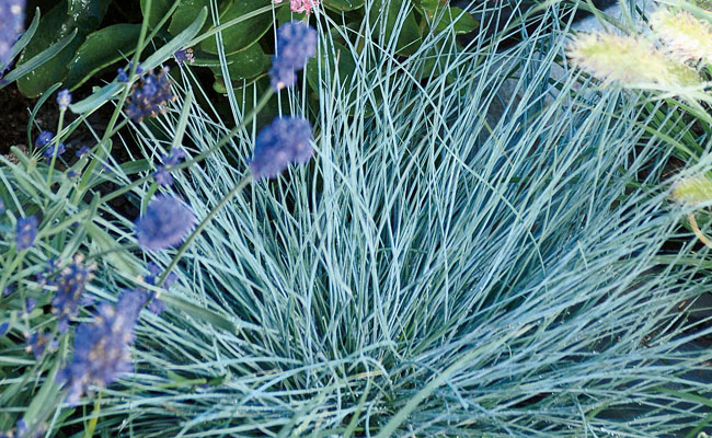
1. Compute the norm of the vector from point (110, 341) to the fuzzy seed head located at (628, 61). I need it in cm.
25
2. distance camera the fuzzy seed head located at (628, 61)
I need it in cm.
43
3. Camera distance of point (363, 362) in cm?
52
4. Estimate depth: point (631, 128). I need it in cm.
58
